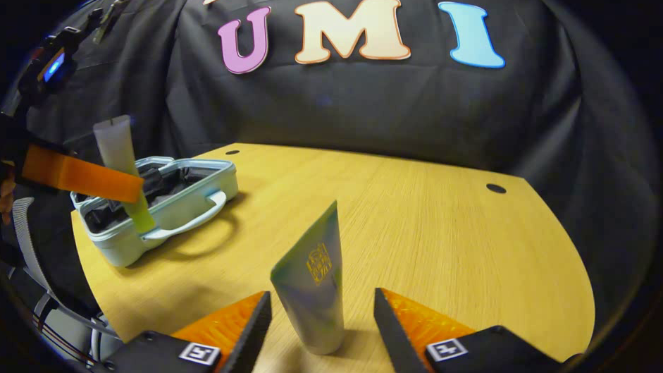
The camera's distance to the surface at (237,257) comes out to 29 cm.
Between the surface at (401,264) and the surface at (407,192), the one more in the foreground is the surface at (401,264).
The z-distance from the camera to the surface at (296,289) is 10 cm.
The z-distance from the camera to the surface at (258,75) is 70 cm.
The depth of the surface at (335,99) is 67 cm.
The surface at (227,281) is at a depth of 24 cm.
